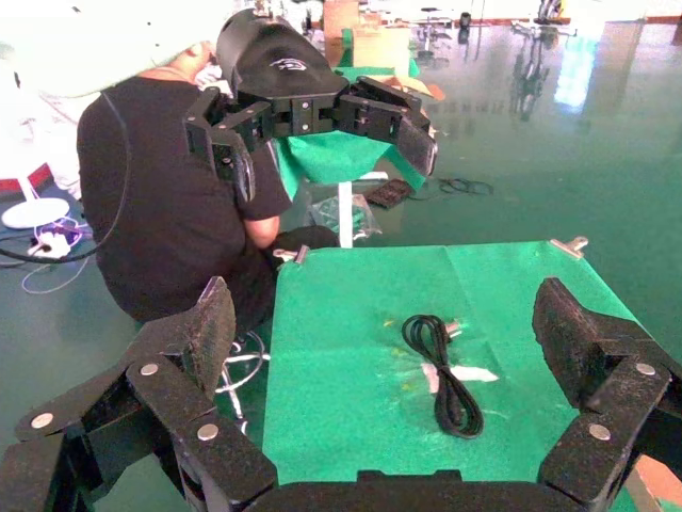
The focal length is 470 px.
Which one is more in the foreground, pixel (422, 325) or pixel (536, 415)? Pixel (536, 415).
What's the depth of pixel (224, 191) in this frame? 35.1 inches.
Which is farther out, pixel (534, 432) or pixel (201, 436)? Pixel (534, 432).
